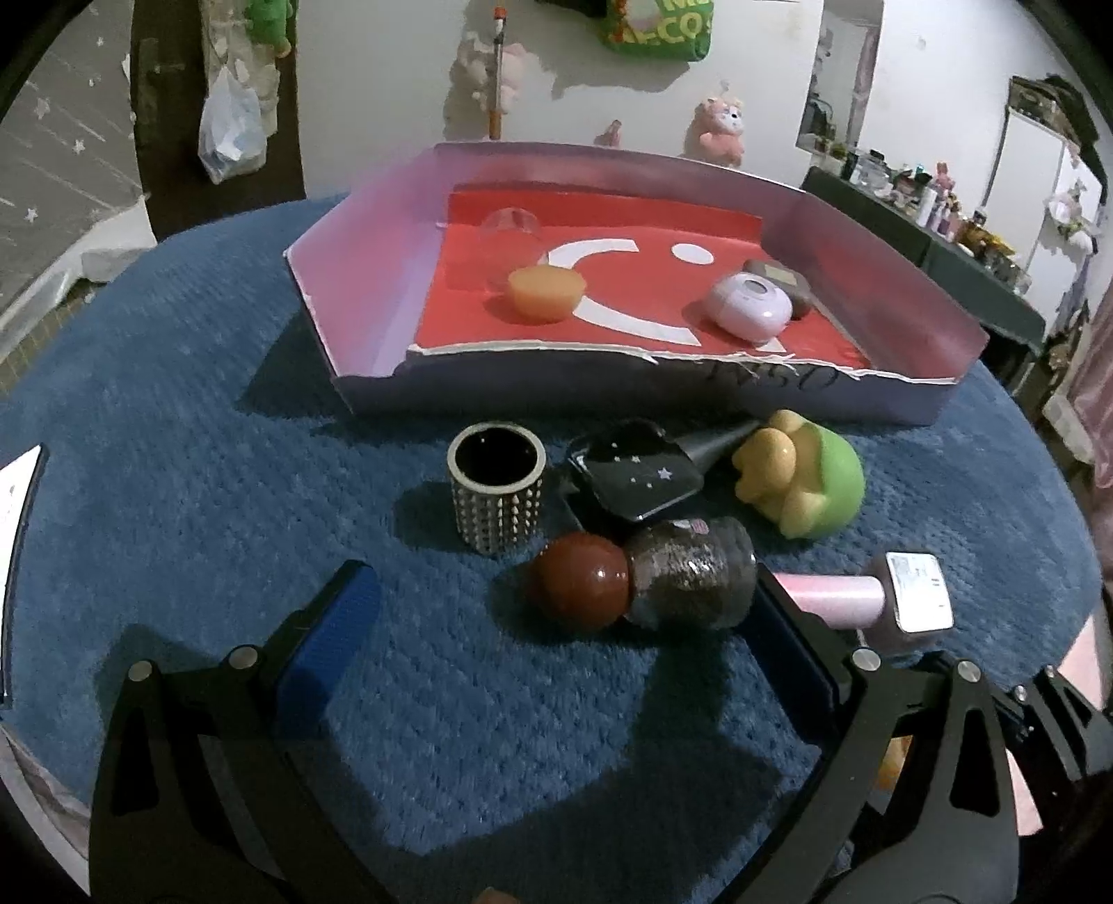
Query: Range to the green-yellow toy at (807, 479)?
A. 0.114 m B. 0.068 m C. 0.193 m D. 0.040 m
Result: A
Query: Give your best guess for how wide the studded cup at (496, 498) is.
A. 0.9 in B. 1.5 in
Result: A
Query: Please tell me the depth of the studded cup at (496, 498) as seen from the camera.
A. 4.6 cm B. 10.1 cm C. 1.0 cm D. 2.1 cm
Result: B
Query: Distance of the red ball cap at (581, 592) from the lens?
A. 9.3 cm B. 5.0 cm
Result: A
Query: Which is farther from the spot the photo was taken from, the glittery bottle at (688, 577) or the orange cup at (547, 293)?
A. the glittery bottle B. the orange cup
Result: B
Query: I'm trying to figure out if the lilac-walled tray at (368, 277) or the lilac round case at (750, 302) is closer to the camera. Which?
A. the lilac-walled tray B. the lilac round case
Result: A
